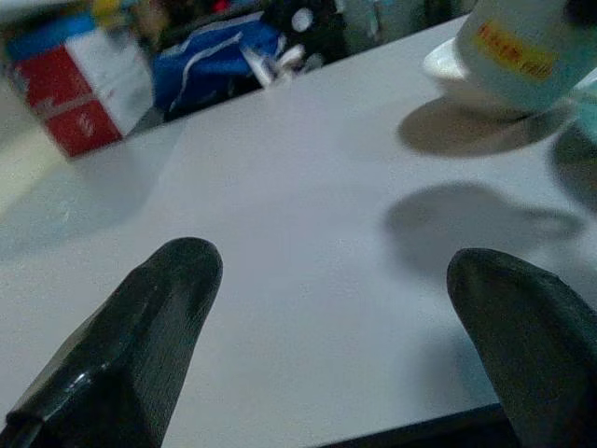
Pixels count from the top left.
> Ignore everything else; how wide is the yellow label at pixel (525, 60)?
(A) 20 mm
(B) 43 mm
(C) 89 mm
A
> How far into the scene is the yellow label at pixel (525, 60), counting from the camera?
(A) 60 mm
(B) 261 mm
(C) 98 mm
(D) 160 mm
B
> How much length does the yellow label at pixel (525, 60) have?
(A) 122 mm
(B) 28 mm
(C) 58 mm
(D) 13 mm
C
